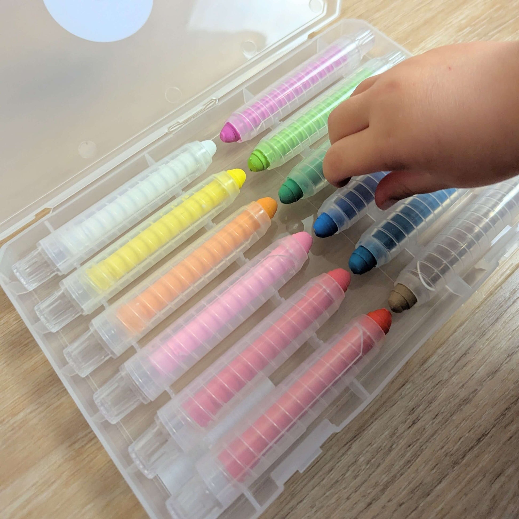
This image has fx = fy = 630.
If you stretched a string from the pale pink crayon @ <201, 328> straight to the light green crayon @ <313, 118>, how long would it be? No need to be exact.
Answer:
11cm
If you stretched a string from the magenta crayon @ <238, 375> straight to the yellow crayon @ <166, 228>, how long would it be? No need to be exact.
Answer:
7cm
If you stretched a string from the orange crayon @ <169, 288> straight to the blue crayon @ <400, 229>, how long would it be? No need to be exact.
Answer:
10cm
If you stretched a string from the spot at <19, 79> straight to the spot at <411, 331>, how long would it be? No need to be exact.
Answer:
19cm
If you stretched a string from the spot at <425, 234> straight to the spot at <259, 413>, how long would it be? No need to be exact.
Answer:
11cm
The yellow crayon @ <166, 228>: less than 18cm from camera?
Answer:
no
